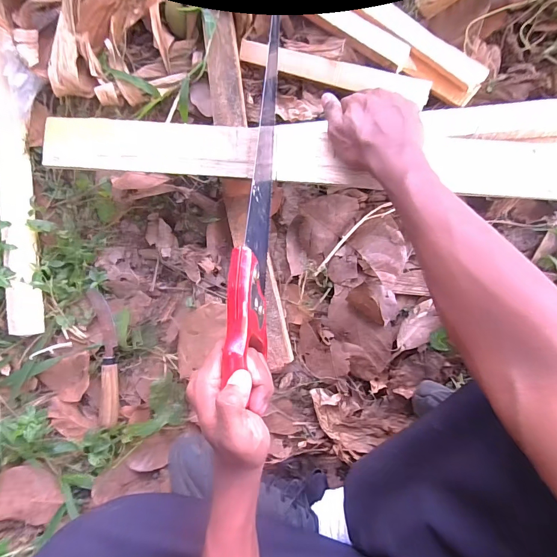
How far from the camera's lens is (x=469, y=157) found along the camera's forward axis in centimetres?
40.1

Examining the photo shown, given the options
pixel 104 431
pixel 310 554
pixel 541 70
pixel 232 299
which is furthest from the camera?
pixel 104 431

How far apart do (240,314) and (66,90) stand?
0.405 m

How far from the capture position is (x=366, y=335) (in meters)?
0.442

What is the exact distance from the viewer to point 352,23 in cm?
42.9

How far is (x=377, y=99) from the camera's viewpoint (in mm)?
382

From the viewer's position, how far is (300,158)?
1.350 feet

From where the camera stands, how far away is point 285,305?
485 mm

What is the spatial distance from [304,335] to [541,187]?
0.309 meters

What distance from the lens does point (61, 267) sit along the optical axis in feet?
1.712

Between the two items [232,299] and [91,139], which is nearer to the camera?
[232,299]

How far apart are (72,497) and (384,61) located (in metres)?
0.683

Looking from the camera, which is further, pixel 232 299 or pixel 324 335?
pixel 324 335

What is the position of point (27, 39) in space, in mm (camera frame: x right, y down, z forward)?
(-315, -300, 455)

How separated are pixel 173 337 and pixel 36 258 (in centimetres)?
22.6

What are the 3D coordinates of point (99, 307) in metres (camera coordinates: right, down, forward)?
(-0.248, 0.040, 0.502)

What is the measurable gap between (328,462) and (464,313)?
12.35 inches

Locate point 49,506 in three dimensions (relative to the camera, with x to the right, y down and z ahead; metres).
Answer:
(-0.321, 0.318, 0.507)

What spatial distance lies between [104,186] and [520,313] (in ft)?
1.674

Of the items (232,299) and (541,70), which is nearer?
(232,299)

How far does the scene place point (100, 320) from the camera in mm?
501

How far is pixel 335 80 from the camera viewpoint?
45.5 cm

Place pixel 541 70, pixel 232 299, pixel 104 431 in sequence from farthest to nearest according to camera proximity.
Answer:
1. pixel 104 431
2. pixel 541 70
3. pixel 232 299
